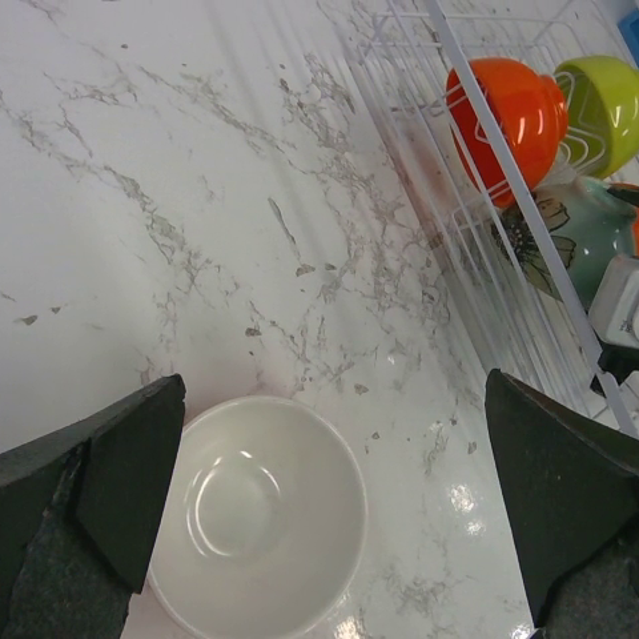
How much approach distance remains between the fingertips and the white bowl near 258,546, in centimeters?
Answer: 1.1cm
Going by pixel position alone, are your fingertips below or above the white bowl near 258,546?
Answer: above
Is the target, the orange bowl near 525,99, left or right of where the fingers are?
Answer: right
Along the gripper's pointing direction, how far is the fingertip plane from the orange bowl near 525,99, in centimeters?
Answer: 26.1cm
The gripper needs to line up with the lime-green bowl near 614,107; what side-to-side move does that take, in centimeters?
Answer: right by 22.7cm
